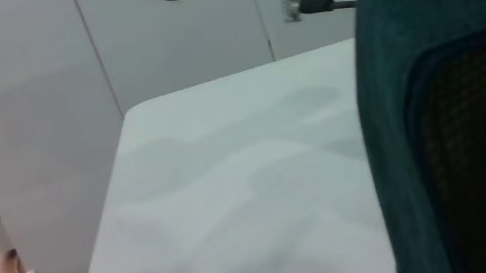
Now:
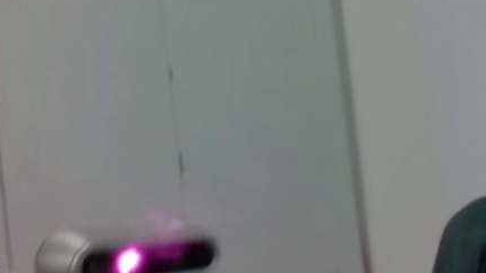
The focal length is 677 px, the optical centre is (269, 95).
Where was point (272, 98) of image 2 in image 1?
out of view
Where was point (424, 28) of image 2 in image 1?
out of view
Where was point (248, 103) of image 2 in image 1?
out of view
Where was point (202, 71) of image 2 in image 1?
out of view
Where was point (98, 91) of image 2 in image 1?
out of view
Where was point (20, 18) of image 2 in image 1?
out of view
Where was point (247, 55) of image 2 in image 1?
out of view
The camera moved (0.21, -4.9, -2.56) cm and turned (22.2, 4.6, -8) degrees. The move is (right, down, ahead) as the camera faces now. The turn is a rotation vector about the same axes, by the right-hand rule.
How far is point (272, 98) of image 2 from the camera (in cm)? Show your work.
Same point in image 1: out of view, so can't triangulate
Depth by eye ~ 150.8 cm
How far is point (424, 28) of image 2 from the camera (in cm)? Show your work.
Same point in image 1: out of view, so can't triangulate
Depth by eye ~ 101.3 cm
